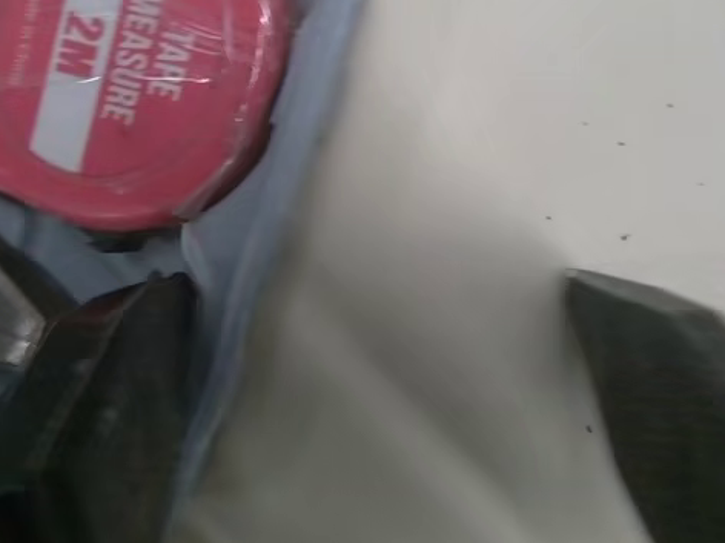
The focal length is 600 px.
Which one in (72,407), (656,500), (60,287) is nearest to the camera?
(72,407)

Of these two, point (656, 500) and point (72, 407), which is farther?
point (656, 500)

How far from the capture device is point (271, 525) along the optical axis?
0.103m

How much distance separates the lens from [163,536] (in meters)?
0.078

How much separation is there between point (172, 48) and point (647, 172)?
0.075 metres

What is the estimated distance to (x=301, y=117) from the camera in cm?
8.3

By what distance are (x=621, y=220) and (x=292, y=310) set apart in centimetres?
5.5

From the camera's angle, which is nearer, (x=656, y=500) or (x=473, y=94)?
(x=656, y=500)

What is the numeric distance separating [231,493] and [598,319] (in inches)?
2.56

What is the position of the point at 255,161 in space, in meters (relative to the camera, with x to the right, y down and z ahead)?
(-0.015, -0.016, 0.084)

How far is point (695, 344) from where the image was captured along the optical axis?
0.070 m

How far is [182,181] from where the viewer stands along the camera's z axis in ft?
0.269

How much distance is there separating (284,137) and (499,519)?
70 millimetres

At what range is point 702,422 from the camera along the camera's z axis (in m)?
0.069

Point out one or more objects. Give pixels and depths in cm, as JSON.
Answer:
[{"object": "grey tool case", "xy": [315, 129], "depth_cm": 8.5}, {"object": "tape measure", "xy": [105, 100], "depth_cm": 8.2}]

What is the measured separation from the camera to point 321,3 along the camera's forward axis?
0.084 m

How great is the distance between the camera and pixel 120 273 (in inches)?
3.89

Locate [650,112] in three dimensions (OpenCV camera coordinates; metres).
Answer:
(0.046, -0.026, 0.097)
